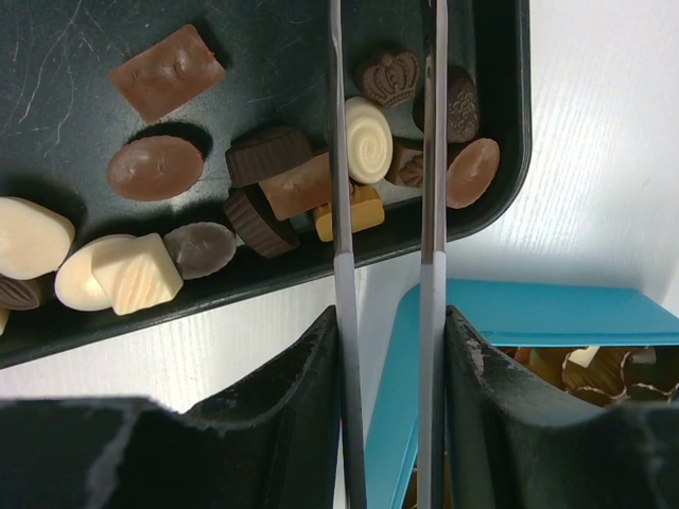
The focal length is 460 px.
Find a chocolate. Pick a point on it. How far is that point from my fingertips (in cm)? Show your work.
Where the fingertips would meet: pixel (392, 313), depth: about 14.9 cm
Chocolate: pixel (174, 69), depth: about 16.5 cm
Ahead = object depth - fingertip depth = 16.5 - 14.9 = 1.6 cm
Right of the fingertips: about -7.9 cm
Down from the fingertips: about -8.6 cm
Distance = sqrt(ahead^2 + right^2 + down^2) = sqrt(1.6^2 + (-7.9)^2 + (-8.6)^2) = 11.8 cm
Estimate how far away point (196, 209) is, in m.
0.20
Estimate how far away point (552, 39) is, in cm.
21.8
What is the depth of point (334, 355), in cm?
11.7
